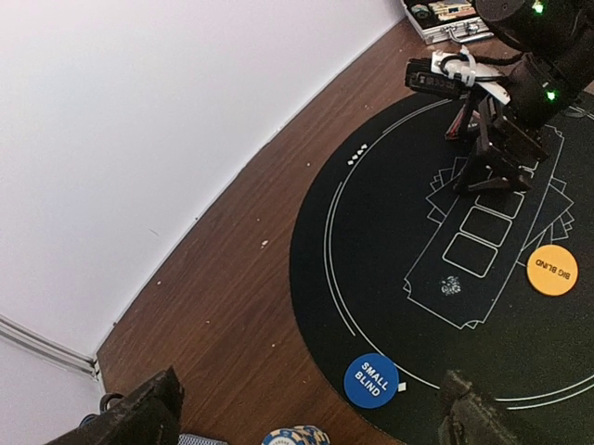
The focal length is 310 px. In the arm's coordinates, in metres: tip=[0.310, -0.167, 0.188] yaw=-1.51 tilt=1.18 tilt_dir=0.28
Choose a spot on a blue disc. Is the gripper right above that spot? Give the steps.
Blue disc: pixel (372, 379)
Where the gripper would land: (408, 422)
Offset right in the image ≈ -0.028 m
Offset up in the image ≈ 0.041 m
Image right, in the arm's axes = (cos(yaw), sin(yaw)) = (cos(-1.51), sin(-1.51)) = (0.061, -0.998)
Image up, in the arm's axes = (-sin(yaw), cos(yaw)) = (0.998, 0.061)
Move = offset right × image right + offset up × image up = -0.028 × (0.061, -0.998) + 0.041 × (0.998, 0.061) = (0.039, 0.030) m
Target = tip + move = (0.310, -0.167) + (0.039, 0.030) = (0.349, -0.137) m
Distance to move = √(0.039² + 0.030²) = 0.049 m
Lined up (within 0.02 m)? 0.049 ≥ 0.02, so no
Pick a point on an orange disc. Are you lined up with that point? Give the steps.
Orange disc: pixel (551, 268)
Where the gripper would land: (408, 422)
Offset right in the image ≈ 0.150 m
Offset up in the image ≈ 0.095 m
Image right, in the arm's axes = (cos(yaw), sin(yaw)) = (cos(-1.51), sin(-1.51)) = (0.061, -0.998)
Image up, in the arm's axes = (-sin(yaw), cos(yaw)) = (0.998, 0.061)
Move = offset right × image right + offset up × image up = 0.150 × (0.061, -0.998) + 0.095 × (0.998, 0.061) = (0.104, -0.144) m
Target = tip + move = (0.310, -0.167) + (0.104, -0.144) = (0.414, -0.311) m
Distance to move = √(0.104² + (-0.144)²) = 0.178 m
Lined up (within 0.02 m)? 0.178 ≥ 0.02, so no
